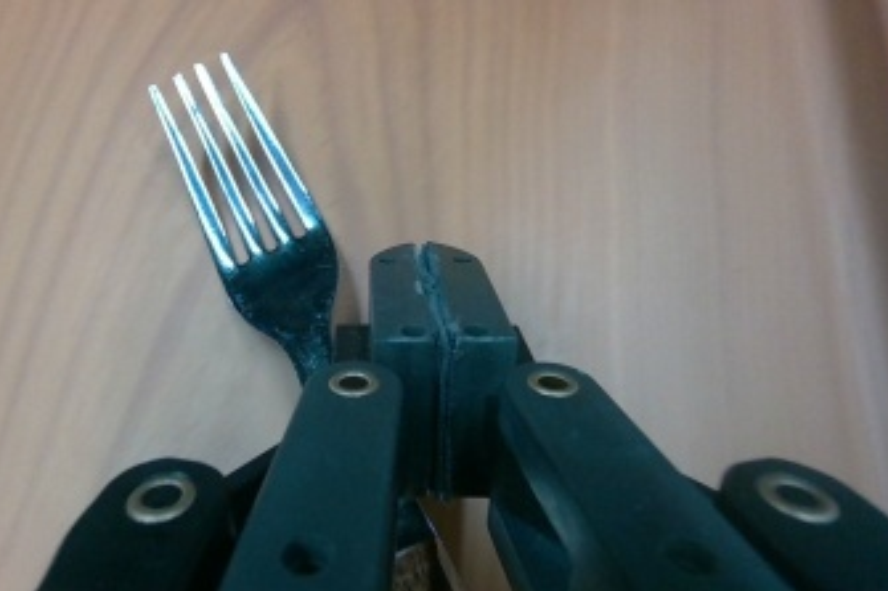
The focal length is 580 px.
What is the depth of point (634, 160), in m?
0.116
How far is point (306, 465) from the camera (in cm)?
6.1
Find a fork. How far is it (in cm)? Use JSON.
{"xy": [277, 263], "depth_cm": 10.2}
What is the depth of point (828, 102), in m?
0.117
